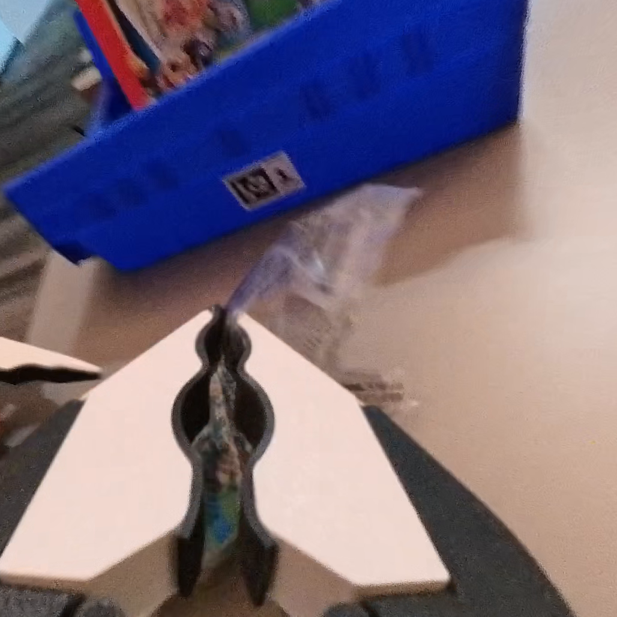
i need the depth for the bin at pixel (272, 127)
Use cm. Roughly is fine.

26 cm

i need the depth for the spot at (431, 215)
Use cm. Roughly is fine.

27 cm

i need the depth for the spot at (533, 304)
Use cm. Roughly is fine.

22 cm

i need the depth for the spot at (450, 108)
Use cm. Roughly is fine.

27 cm

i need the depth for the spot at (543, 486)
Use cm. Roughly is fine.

18 cm

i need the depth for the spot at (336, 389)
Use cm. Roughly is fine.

10 cm

